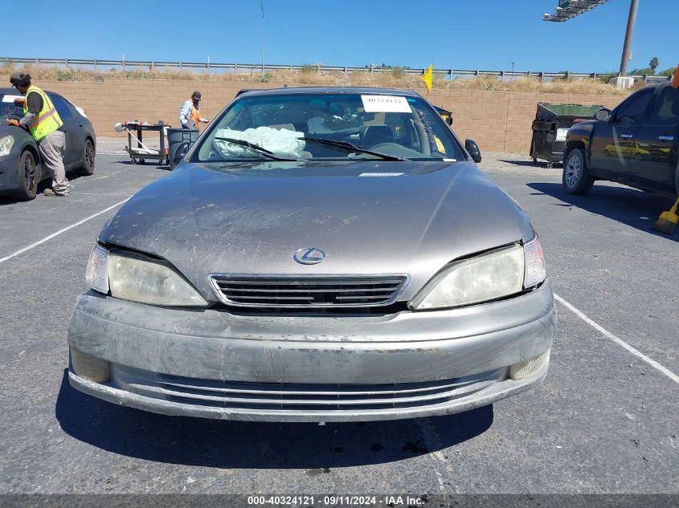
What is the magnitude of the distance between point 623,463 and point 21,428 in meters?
2.61

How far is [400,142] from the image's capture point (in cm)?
347

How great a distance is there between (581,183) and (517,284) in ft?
25.8

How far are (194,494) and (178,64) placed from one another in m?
40.6

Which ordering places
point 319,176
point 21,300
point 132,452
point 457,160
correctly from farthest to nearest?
point 21,300 > point 457,160 > point 319,176 > point 132,452

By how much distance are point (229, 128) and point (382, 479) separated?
2407 mm

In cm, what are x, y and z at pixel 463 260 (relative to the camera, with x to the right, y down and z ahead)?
(47, 2, 208)

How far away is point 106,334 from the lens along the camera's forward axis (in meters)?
2.03

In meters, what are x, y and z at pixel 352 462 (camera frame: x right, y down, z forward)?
(0.05, 0.86, 2.25)

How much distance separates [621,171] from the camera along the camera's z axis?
25.7 ft

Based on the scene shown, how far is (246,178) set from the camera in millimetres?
2721

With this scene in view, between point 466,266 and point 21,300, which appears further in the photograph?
point 21,300

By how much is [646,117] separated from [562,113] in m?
9.64

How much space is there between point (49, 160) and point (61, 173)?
28 cm

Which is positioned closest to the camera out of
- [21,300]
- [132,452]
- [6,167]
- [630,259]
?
[132,452]

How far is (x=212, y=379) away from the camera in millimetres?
1946

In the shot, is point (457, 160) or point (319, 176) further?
point (457, 160)

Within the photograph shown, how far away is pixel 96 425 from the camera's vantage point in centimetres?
251

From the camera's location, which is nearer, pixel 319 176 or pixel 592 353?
pixel 319 176

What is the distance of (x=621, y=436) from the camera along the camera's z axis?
2463 millimetres

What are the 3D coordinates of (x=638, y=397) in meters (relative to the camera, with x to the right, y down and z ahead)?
(1.52, 0.73, 2.81)

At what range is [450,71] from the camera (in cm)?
3488

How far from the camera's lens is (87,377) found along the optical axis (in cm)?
214
